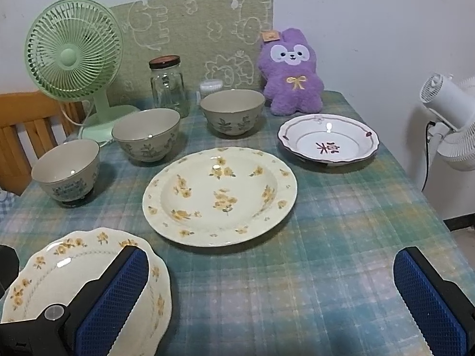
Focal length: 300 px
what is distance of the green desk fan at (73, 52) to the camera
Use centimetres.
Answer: About 43.1 centimetres.
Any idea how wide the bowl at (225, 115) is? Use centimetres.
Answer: About 10.2 centimetres.
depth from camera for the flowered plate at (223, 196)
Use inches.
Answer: About 16.4 inches.
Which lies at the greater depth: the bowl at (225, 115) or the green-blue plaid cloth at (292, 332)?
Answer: The bowl.
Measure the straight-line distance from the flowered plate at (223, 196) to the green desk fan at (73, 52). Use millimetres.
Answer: About 388 millimetres.
